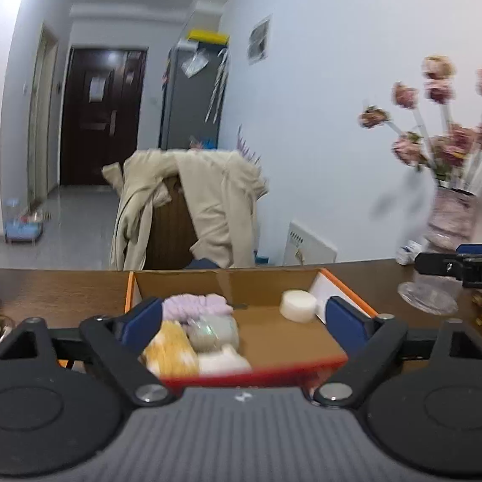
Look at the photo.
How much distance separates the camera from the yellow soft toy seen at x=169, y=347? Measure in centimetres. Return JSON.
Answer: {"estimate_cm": 31.5}
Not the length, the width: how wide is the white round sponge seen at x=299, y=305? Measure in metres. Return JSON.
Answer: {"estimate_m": 0.062}
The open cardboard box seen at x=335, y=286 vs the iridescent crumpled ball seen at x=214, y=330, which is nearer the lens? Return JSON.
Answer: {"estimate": "iridescent crumpled ball"}
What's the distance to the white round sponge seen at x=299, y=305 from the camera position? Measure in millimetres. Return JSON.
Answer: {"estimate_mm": 499}
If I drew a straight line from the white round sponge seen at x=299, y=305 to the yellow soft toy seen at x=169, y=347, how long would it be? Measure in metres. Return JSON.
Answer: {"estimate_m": 0.251}
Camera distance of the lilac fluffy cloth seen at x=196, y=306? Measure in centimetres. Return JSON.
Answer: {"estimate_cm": 44.3}
